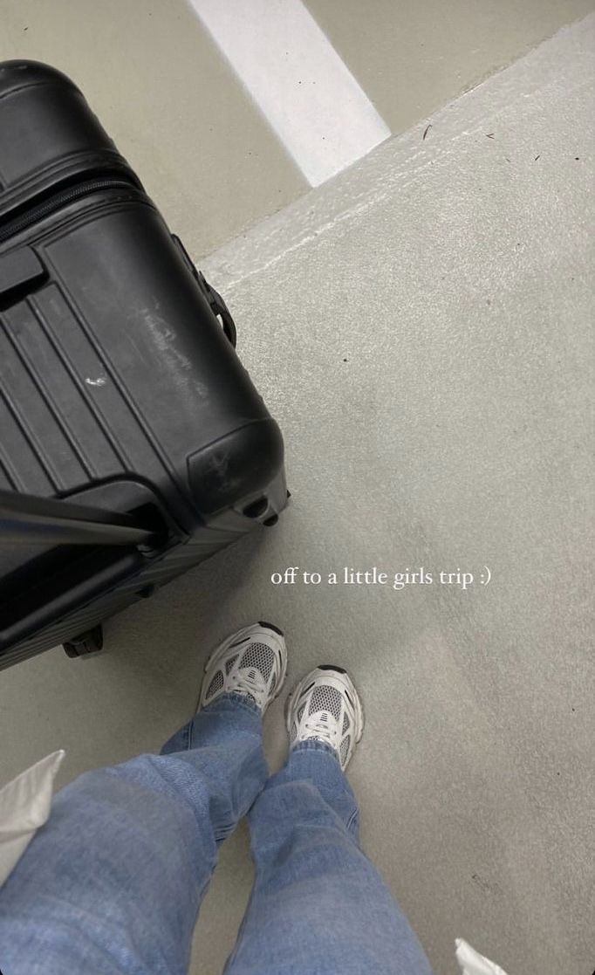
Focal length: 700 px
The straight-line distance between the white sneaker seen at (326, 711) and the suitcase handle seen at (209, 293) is 0.74 m.
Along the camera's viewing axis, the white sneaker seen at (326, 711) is 1.25 m out.
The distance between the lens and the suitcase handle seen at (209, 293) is 1.01 m.
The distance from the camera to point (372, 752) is 1.30 m.
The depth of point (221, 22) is 1.45 m.
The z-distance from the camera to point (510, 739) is 1.27 m.
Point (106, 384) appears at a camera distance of 0.85 m.
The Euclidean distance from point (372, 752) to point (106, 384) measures 0.85 m.
